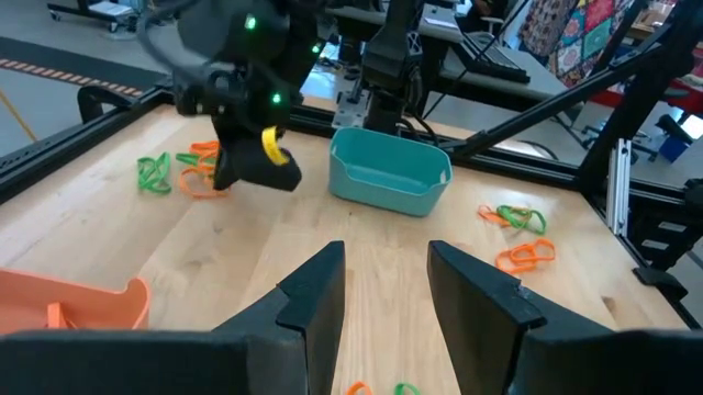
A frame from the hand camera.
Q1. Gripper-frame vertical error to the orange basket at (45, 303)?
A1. A correction of 3.9in down.

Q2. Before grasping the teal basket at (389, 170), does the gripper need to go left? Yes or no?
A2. No.

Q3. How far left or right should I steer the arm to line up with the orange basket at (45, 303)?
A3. Maybe 9.1in to the left.

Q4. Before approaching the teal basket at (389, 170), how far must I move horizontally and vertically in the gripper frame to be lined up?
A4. Shift 1.5in to the right and 3.1in down.

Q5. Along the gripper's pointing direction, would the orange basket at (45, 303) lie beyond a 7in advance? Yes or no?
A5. No.

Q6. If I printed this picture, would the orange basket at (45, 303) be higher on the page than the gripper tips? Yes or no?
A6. No.

